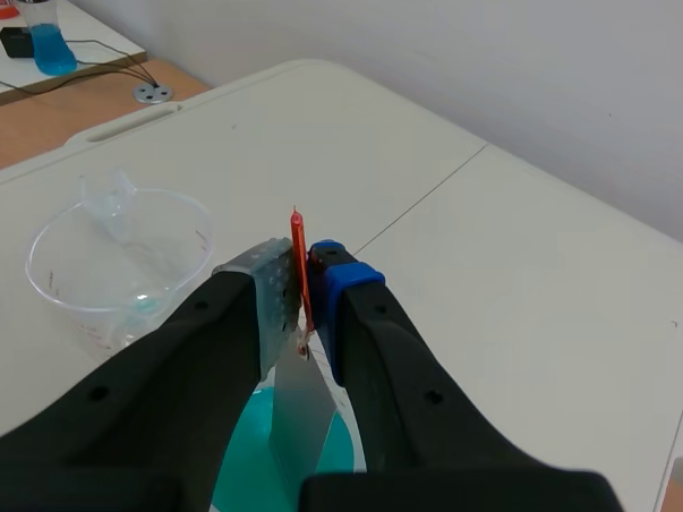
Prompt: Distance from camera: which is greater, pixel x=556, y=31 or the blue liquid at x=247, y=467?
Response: pixel x=556, y=31

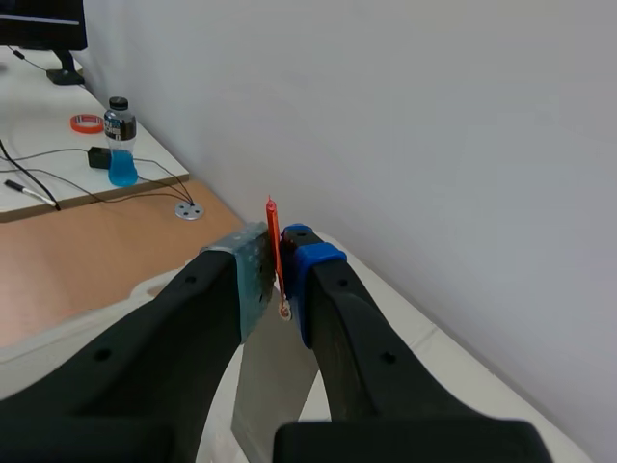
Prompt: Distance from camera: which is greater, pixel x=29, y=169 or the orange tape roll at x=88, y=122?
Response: the orange tape roll at x=88, y=122

